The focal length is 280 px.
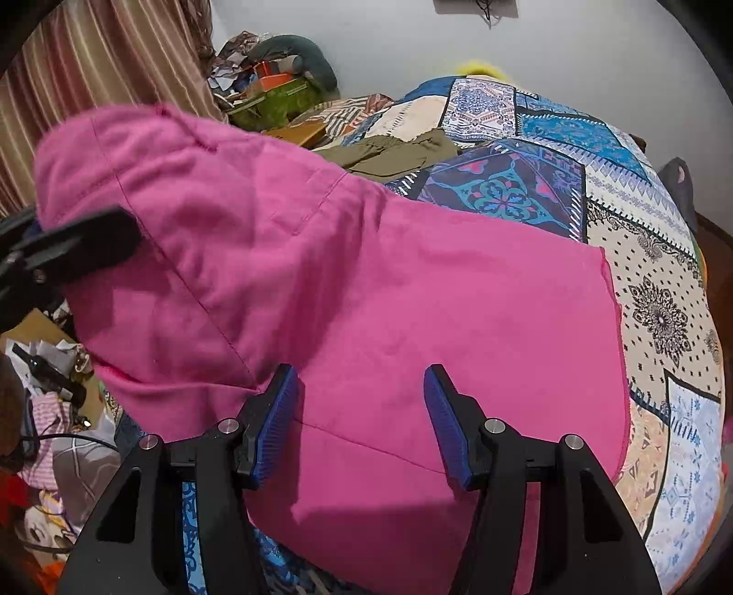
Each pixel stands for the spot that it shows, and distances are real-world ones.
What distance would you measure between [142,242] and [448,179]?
1.028 feet

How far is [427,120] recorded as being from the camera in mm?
520

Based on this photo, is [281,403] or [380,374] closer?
[281,403]

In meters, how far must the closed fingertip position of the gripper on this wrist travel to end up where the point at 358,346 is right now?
0.02

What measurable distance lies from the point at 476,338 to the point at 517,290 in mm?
42

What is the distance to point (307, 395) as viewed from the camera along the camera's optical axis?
0.379 feet

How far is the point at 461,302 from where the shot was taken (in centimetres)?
14.3

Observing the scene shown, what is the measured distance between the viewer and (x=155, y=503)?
0.04 meters

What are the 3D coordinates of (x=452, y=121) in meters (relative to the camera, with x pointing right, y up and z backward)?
(0.209, 0.403, -0.506)

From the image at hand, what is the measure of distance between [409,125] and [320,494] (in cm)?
65.3

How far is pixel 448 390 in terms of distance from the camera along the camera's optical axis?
93 mm

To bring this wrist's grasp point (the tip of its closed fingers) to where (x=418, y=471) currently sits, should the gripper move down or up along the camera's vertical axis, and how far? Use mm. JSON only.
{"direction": "down", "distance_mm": 26}

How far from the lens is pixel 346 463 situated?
0.10m

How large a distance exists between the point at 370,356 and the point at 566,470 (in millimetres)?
95

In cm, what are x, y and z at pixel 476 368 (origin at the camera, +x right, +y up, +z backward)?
(5.3, -2.9, -11.7)

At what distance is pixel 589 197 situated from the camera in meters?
0.25

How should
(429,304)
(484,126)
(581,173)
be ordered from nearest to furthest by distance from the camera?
(429,304), (581,173), (484,126)

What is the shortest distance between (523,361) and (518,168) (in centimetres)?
28.6

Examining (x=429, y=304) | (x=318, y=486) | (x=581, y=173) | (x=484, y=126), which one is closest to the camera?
(x=318, y=486)

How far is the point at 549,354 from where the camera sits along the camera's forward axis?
11.1cm

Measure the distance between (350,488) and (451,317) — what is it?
0.09 m

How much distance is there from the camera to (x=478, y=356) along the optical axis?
121 millimetres

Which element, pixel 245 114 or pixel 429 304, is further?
pixel 245 114

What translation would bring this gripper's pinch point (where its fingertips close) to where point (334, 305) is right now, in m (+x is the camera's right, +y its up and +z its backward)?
(-0.013, 0.036, -0.011)

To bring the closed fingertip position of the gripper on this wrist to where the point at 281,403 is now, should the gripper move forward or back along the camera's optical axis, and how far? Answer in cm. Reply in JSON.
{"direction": "back", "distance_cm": 3.8}

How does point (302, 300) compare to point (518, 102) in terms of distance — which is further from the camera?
point (518, 102)

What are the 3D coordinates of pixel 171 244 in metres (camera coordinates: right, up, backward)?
(-0.066, 0.021, -0.083)
